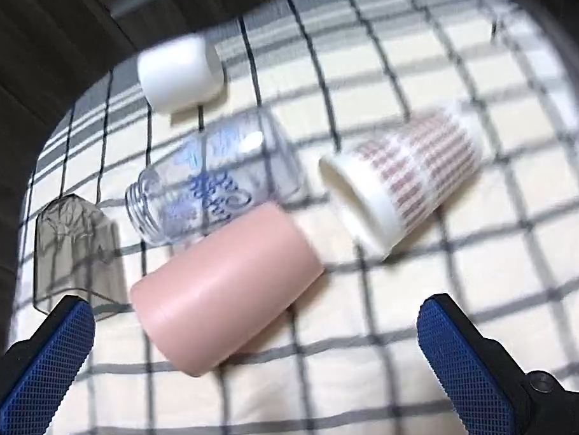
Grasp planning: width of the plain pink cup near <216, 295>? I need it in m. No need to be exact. 0.07 meters
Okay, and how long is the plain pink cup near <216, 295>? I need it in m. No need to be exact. 0.10 meters
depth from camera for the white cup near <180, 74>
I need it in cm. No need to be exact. 34 centimeters
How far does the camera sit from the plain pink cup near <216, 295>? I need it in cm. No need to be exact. 21 centimeters
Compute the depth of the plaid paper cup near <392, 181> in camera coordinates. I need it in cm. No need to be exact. 21 centimeters
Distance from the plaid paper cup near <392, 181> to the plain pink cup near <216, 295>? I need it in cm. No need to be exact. 12 centimeters
